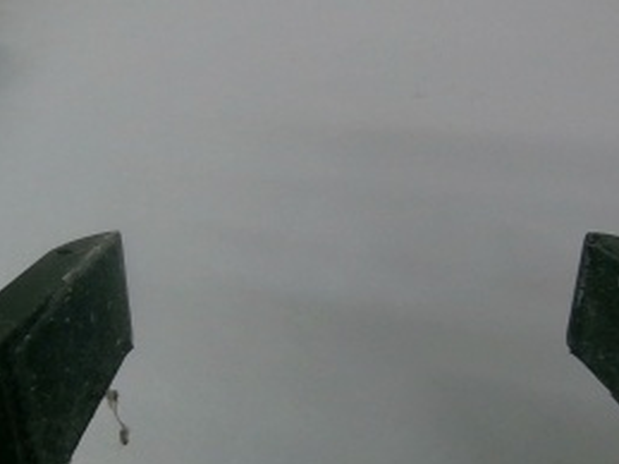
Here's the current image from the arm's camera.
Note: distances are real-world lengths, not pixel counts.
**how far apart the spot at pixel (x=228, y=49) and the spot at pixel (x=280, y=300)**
My estimate is 11.6 centimetres.

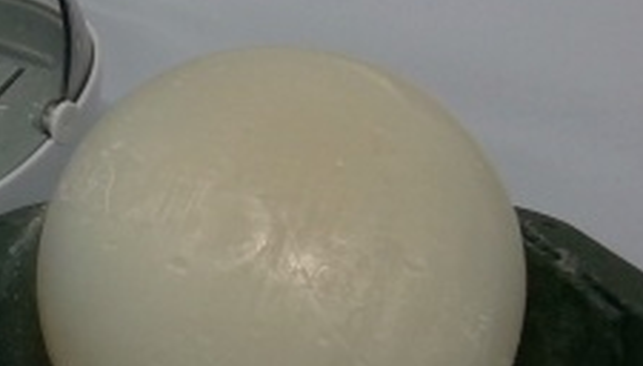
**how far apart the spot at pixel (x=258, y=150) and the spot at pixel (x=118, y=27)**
My estimate is 16.2 centimetres.

